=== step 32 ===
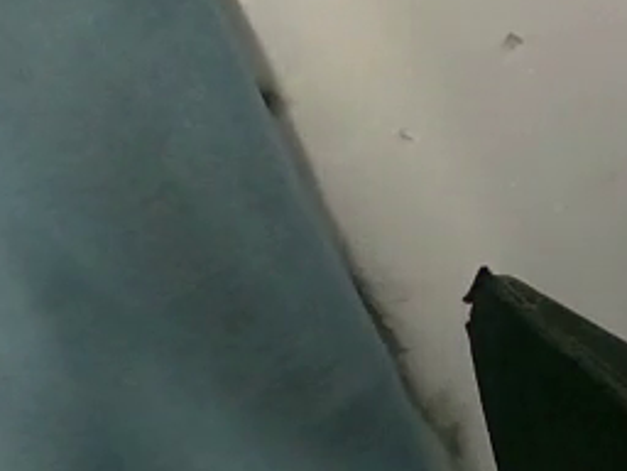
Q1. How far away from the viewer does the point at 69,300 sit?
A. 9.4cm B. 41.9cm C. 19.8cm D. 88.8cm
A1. C. 19.8cm

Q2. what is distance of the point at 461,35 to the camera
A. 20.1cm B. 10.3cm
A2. A. 20.1cm

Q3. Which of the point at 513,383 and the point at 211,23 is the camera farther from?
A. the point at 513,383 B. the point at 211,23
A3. B. the point at 211,23

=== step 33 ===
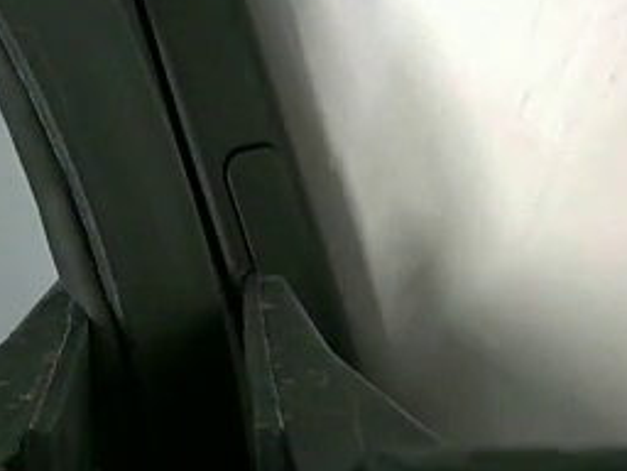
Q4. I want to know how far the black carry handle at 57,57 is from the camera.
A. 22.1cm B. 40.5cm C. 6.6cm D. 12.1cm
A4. D. 12.1cm

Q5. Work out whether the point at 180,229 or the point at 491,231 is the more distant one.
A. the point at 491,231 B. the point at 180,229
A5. A. the point at 491,231

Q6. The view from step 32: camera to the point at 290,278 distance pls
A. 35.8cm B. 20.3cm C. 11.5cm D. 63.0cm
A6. B. 20.3cm

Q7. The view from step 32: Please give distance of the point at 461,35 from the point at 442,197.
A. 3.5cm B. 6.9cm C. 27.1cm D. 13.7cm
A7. A. 3.5cm

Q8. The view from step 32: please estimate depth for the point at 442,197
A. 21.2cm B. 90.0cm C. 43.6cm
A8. A. 21.2cm

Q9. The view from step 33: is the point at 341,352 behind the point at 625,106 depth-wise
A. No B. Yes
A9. B. Yes

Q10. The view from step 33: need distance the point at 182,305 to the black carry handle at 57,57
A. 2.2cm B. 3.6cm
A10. B. 3.6cm

